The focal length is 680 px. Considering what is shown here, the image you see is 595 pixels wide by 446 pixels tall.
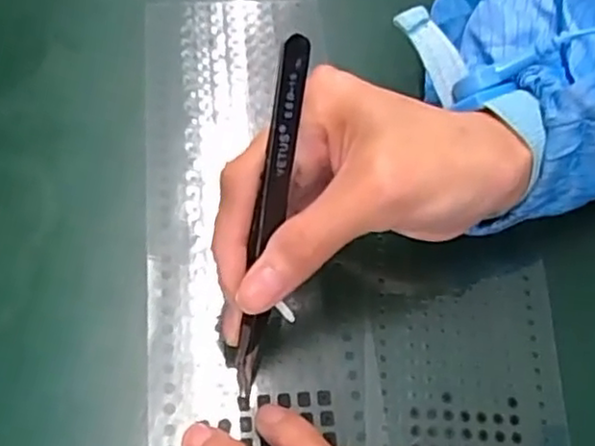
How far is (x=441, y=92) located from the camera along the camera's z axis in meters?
0.24

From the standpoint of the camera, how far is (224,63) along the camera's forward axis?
301 millimetres

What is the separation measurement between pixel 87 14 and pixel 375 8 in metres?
0.14

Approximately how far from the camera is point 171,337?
0.24m

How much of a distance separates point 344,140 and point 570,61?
8.7 cm

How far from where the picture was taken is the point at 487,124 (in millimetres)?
223

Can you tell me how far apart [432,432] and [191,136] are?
0.15 metres

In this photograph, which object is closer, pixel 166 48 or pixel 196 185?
pixel 196 185

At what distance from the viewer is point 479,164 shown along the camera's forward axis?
21.1 centimetres

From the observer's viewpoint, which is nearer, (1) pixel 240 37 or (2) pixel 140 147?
(2) pixel 140 147

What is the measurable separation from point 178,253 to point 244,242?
0.191ft

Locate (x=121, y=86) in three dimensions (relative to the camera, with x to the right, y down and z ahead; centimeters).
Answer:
(-7.6, -5.9, 29.1)

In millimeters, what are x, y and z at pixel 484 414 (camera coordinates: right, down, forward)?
(65, 67, 241)

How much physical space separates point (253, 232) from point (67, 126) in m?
0.11

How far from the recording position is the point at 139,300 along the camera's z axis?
0.25m

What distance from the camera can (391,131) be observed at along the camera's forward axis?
0.678 ft

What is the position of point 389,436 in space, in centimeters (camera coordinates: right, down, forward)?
(3.1, 7.3, 23.5)

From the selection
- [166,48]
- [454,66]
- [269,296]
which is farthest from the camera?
[166,48]

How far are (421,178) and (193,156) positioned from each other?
111 millimetres

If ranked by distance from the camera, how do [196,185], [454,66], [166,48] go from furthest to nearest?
[166,48], [196,185], [454,66]

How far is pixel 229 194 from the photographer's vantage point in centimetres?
20.7

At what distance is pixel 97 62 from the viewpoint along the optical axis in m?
0.29

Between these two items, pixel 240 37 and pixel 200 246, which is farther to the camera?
pixel 240 37
